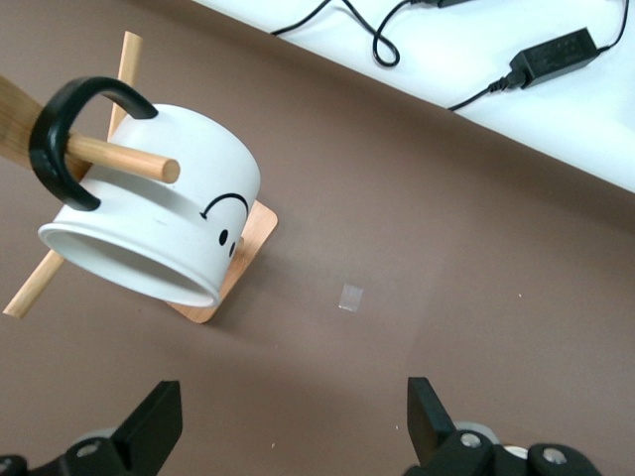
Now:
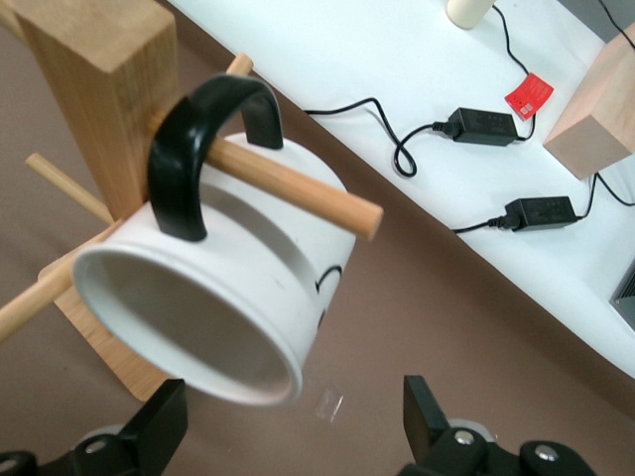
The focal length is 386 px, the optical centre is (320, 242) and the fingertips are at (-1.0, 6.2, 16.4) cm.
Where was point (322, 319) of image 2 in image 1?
[224, 236]
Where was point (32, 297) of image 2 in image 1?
[43, 268]
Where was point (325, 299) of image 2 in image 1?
[221, 222]
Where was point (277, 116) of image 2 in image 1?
[136, 94]
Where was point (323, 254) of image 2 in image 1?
[204, 189]
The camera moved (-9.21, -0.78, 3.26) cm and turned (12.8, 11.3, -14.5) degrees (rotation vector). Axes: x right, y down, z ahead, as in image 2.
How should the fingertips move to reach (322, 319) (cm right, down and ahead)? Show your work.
Match in image 1: (224, 236)
Lens distortion: small
Without the rotation = (224, 236) rotated by (-12.8, -11.3, 14.5) degrees = (130, 289)
Parallax in x = 130 - 322 = -192 px
Pixels from centre = 130 - 320 = -190 px
Depth = (focal length * move right - pixels from centre * move ahead) / parallax = (386 * (-9.21) - (-190) * 3.26) / (-192) = (-3555.06 - (-619.4)) / (-192) = -2935.66 / (-192) = 15.3 cm
Right of the camera = (x - centre x) * depth / focal length = (322 - 320) * 15.3 / 386 = 0.1 cm
Down from the camera = (y - centre y) * depth / focal length = (319 - 242) * 15.3 / 386 = 3.1 cm
From the fingertips = (right, down, depth) - fingertips = (0.1, 3.1, 15.3) - (-1.0, 6.2, 16.4) = (1.1, -3.1, -1.1) cm
If I closed now, would that point be between the fingertips? no
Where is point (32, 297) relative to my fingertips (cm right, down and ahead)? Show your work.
Match in image 1: (43, 268)
Lens distortion: small
Without the rotation = (43, 268) rotated by (-12.8, -11.3, 14.5) degrees = (-110, 272)
Parallax in x = -110 - 32 = -142 px
Pixels from centre = -110 - 320 = -430 px
Depth = (focal length * move right - pixels from centre * move ahead) / parallax = (386 * (-9.21) - (-430) * 3.26) / (-142) = (-3555.06 - (-1401.8)) / (-142) = -2153.26 / (-142) = 15.2 cm
Right of the camera ~ -11.5 cm
Down from the camera ~ 2.2 cm
From the fingertips = (right, down, depth) - fingertips = (-11.5, 2.2, 15.2) - (-1.0, 6.2, 16.4) = (-10.5, -4.0, -1.2) cm
If I closed now, would that point be between the fingertips? no
